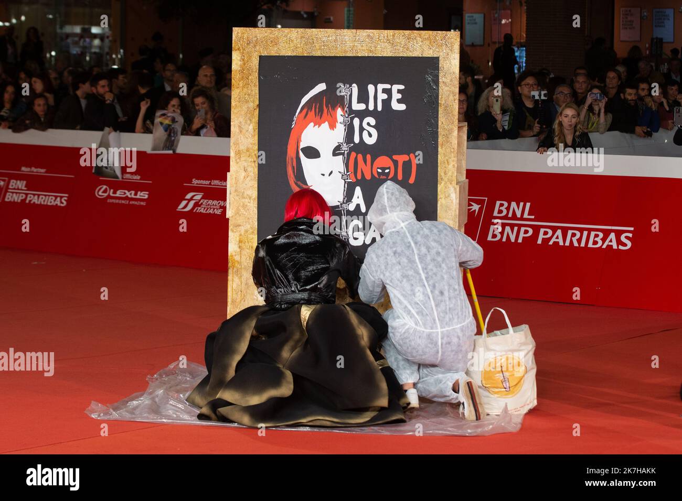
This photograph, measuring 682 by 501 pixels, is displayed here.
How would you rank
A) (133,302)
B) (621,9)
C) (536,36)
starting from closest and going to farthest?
(133,302), (536,36), (621,9)

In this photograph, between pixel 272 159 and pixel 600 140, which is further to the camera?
pixel 600 140

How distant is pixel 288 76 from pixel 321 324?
5.60ft

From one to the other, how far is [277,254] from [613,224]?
170 inches

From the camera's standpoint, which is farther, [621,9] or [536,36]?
[621,9]

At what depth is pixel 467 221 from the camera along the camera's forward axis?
9.81 m

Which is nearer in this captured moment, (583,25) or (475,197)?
(475,197)

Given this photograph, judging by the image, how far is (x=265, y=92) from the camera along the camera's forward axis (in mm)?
6352

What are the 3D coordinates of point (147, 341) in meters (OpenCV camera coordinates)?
(-1.46, 0.69, 7.65)

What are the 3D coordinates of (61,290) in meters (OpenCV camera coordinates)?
(-2.70, 0.38, 9.76)

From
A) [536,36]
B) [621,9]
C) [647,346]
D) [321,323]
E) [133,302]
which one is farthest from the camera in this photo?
[621,9]

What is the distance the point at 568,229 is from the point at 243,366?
4484mm

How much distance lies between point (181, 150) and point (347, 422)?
6.42 meters

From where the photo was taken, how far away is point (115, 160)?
11.6 m

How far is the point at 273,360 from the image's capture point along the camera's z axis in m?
5.62

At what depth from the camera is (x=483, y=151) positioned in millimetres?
9773

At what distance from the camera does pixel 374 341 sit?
5.68 m

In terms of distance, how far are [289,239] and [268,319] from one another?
478 millimetres

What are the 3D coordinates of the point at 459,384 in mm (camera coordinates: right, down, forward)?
(663, 748, 5637)

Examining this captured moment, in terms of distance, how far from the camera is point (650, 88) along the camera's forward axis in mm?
11836

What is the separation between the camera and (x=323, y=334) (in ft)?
18.1

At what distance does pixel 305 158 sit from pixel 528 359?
1868 mm

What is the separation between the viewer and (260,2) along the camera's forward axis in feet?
67.7
